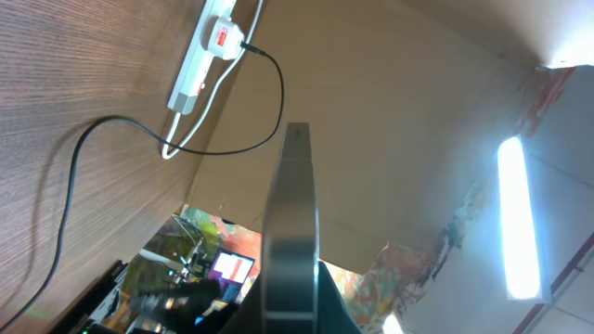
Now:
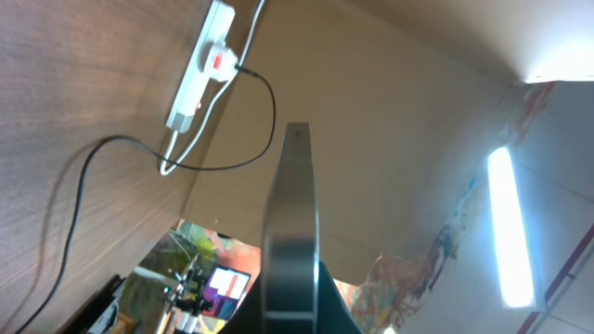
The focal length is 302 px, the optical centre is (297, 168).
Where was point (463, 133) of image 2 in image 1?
[478, 120]
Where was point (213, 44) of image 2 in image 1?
[217, 18]
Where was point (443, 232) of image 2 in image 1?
[448, 222]
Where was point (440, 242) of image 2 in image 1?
[445, 232]
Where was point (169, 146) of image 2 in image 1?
[171, 128]
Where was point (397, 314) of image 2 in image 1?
[399, 301]
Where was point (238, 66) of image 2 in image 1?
[244, 43]
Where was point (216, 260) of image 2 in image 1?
[221, 244]
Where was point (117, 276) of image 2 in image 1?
[119, 261]
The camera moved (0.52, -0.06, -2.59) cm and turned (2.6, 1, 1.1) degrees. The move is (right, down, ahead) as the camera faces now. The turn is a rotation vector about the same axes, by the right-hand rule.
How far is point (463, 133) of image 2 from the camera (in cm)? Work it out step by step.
Same point in image 1: (478, 120)
Lens distortion: small
Corrected for the turn = (478, 120) rotated by (-2.6, -1, -1.1) degrees = (469, 131)
Disparity in x = 469 - 463 = 6 px, too small to triangulate
Estimated depth: about 90.3 cm
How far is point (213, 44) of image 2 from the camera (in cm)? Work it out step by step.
Same point in image 1: (217, 18)
Lens distortion: small
Corrected for the turn = (217, 18) rotated by (-2.6, -1, -1.1) degrees = (210, 36)
Disparity in y = 36 - 44 = -8 px, too small to triangulate
Estimated depth: about 42.2 cm
